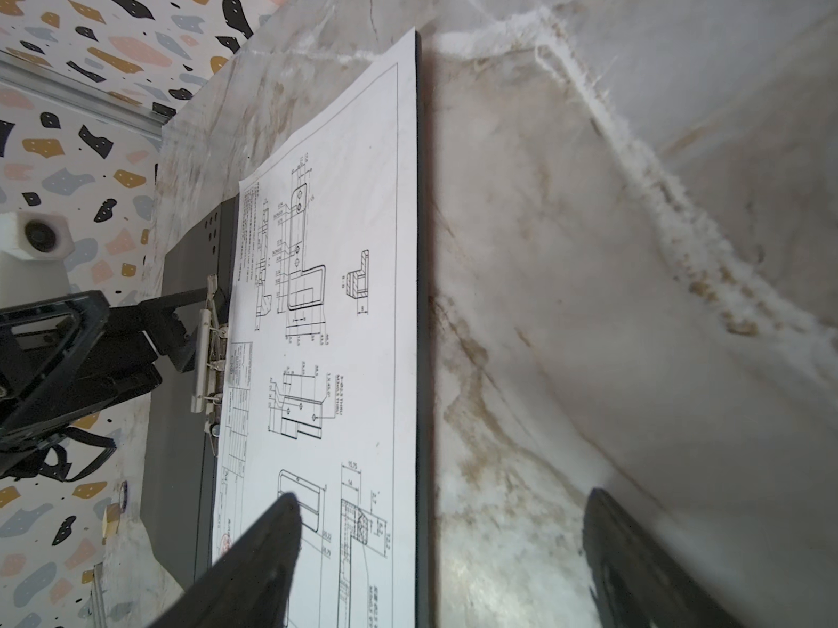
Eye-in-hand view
Measured from the fingertips, the drawing sheet near (317, 418) is 0.112 metres away.
